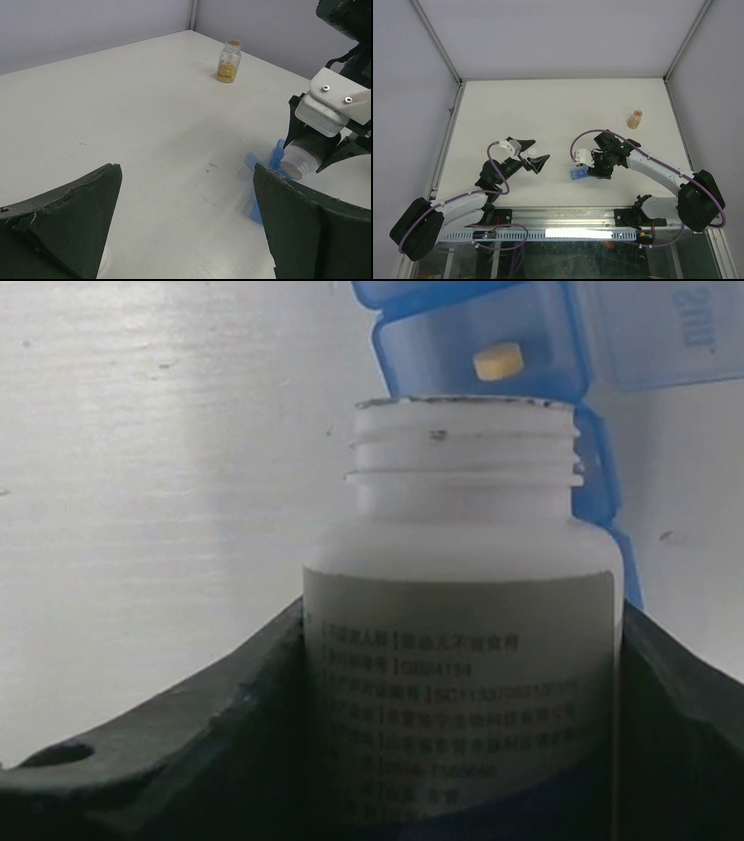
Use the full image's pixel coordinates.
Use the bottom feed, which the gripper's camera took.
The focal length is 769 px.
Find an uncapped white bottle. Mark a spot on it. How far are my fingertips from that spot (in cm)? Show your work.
Where the fingertips would meet: at (465, 608), depth ≈ 14.9 cm
Uncapped white bottle: at (457, 688), depth ≈ 10.0 cm
Ahead = object depth - fingertip depth = 10.0 - 14.9 = -4.9 cm
Right of the fingertips ≈ -0.1 cm
Down from the fingertips ≈ 0.5 cm
Total distance = sqrt(ahead^2 + right^2 + down^2) = sqrt((-4.9)^2 + (-0.1)^2 + 0.5^2) = 4.9 cm
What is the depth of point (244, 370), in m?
0.17
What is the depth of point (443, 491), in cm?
10.6
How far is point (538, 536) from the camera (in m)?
0.11
